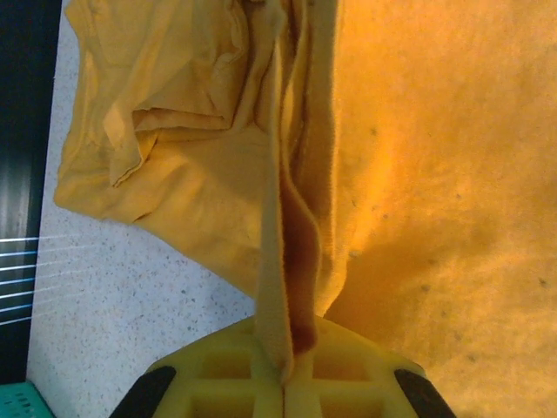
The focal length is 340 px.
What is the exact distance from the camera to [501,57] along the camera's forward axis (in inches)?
4.80

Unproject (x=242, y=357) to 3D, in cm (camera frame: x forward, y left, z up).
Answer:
(7.1, 0.8, -3.1)

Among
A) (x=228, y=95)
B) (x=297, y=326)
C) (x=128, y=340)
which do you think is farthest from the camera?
(x=128, y=340)

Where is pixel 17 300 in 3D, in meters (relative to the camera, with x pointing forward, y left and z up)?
(0.427, 0.332, -0.117)

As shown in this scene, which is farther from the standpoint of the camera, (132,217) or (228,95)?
(132,217)

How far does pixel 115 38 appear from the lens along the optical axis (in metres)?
0.285

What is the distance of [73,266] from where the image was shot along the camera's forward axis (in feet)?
1.157

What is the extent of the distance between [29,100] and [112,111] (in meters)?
0.205

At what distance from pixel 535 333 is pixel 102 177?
302 mm

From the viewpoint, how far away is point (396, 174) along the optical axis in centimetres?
13.9

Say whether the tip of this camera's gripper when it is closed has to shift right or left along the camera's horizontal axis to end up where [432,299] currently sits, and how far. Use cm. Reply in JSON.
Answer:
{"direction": "right", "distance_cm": 6.0}

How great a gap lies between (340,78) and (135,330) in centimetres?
26.0

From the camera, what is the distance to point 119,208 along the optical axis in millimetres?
263

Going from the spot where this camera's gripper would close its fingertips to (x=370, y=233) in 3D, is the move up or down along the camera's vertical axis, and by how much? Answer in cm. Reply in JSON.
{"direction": "up", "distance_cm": 2.3}

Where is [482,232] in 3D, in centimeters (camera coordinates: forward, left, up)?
(12.6, -7.6, -0.9)

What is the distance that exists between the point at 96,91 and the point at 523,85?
333 millimetres

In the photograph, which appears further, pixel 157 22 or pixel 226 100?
pixel 157 22

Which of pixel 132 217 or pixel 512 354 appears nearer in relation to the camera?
pixel 512 354

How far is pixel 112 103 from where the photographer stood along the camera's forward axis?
0.278m

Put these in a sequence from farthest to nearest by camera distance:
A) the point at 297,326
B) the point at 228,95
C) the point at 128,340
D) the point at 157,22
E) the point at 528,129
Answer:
the point at 128,340 → the point at 157,22 → the point at 228,95 → the point at 528,129 → the point at 297,326

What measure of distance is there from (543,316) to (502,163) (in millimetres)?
56

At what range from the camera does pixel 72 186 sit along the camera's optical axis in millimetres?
313

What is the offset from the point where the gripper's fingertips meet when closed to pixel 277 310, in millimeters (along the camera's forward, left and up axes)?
(-23, 2, 13)

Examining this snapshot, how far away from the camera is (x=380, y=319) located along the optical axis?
5.67 inches

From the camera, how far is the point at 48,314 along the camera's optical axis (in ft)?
1.290

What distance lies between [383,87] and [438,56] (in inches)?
0.89

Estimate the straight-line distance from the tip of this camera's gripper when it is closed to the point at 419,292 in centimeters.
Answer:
7.1
